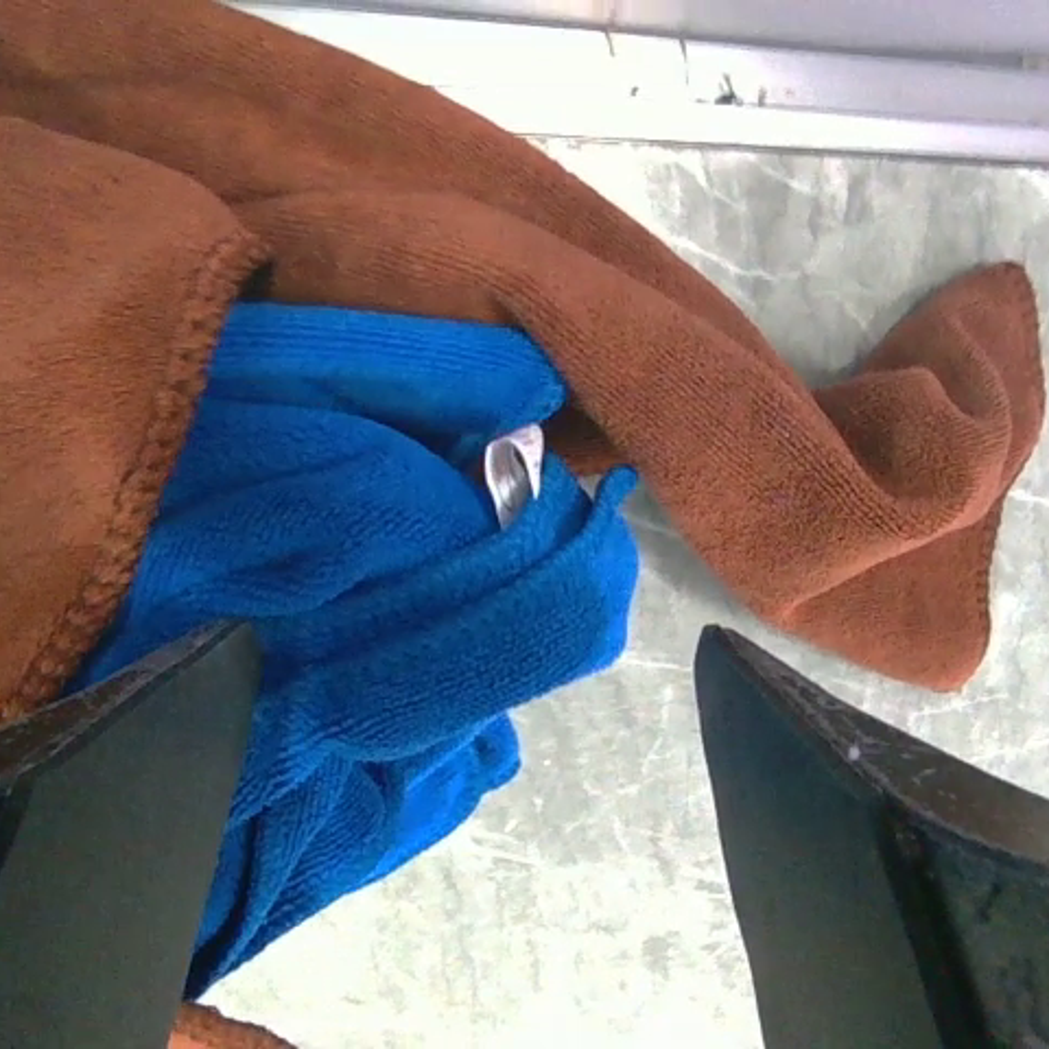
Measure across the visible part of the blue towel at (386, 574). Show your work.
True size ≈ 12.1 cm
Opposite edges: (213, 979), (492, 326)
Size in the image = √((492 - 213)² + (979 - 326)²) = 710 px
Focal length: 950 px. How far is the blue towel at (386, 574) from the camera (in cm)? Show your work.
Depth = focal length · true size / size in the image = 950 · 12.1 / 710 = 16.2 cm
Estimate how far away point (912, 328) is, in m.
0.251
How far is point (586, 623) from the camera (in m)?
0.175
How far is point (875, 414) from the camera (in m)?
0.218
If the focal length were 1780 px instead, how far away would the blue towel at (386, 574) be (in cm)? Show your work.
Depth = focal length · true size / size in the image = 1780 · 12.1 / 710 = 30.3 cm
